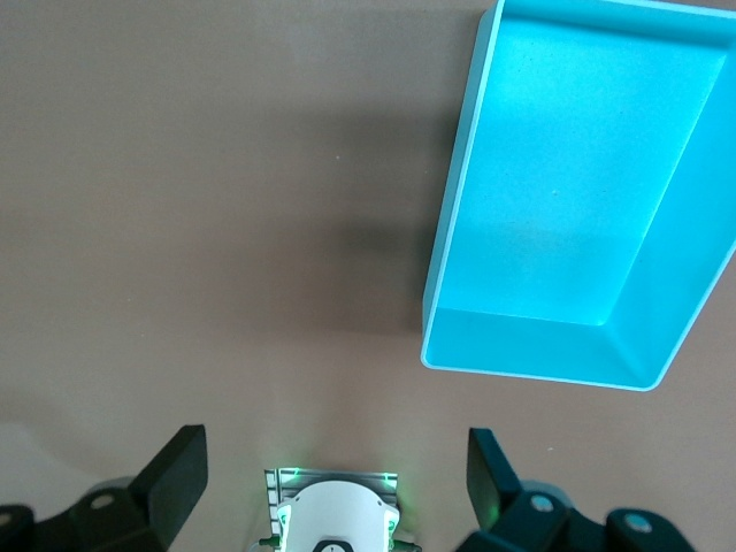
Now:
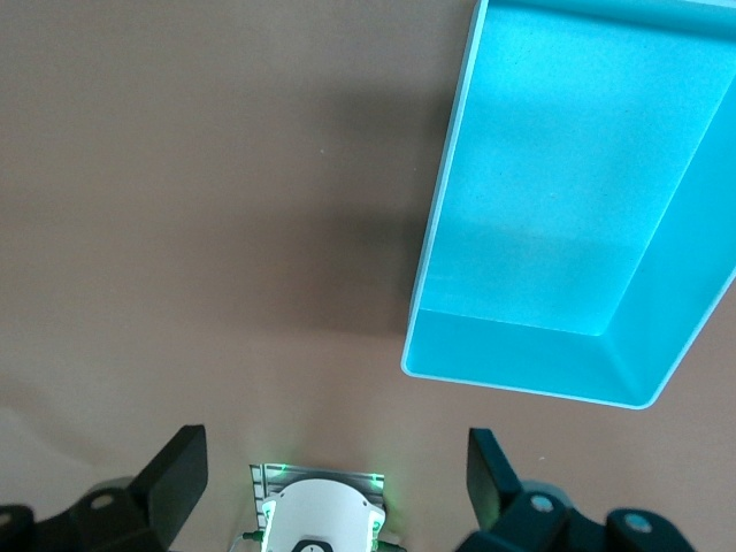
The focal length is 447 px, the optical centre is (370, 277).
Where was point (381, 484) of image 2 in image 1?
[394, 483]
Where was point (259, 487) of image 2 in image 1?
[273, 492]
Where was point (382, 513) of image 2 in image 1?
[396, 512]
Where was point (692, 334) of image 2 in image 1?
[692, 316]
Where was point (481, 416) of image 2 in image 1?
[493, 407]
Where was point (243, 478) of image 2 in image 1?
[257, 485]
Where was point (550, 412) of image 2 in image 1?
[557, 402]
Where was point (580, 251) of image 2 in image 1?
[582, 245]
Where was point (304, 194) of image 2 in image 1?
[320, 200]
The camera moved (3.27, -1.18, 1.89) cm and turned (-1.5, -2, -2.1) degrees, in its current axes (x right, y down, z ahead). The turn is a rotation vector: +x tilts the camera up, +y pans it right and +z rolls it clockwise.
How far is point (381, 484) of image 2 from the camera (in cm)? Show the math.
Same point in image 1: (394, 483)
Lens distortion: small
Without the rotation = (394, 483) rotated by (1.5, 2, 2.1) degrees = (402, 470)
Parallax in x = 402 - 381 = 21 px
Pixels from centre = 402 - 370 = 32 px
Depth = (focal length * move right - pixels from centre * move ahead) / parallax = (447 * 3.27 - 32 * 1.89) / 21 = (1461.69 - 60.48) / 21 = 1401.21 / 21 = 66.7 cm
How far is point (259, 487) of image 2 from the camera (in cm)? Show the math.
Same point in image 1: (273, 492)
Lens distortion: small
Without the rotation = (273, 492) rotated by (1.5, 2, 2.1) degrees = (283, 473)
Parallax in x = 283 - 259 = 24 px
Pixels from centre = 283 - 370 = -87 px
Depth = (focal length * move right - pixels from centre * move ahead) / parallax = (447 * 3.27 - (-87) * 1.89) / 24 = (1461.69 - (-164.43)) / 24 = 1626.12 / 24 = 67.8 cm
